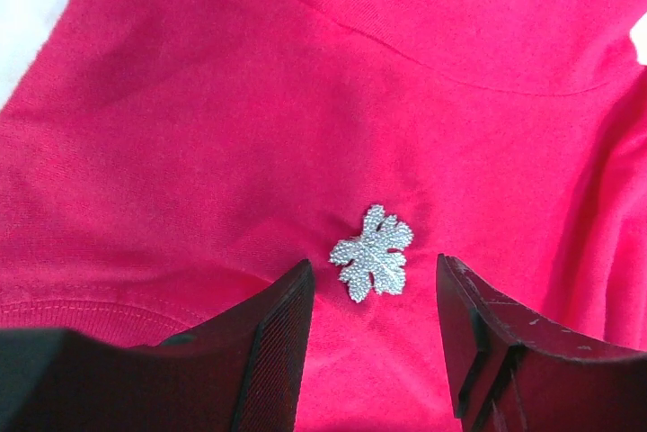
The forward distance from the fingertips along the tool axis to the garment at column 212, row 125 is 2.5 centimetres.
Taken left-right from the claw, the garment at column 212, row 125 is located 5.6 centimetres left.
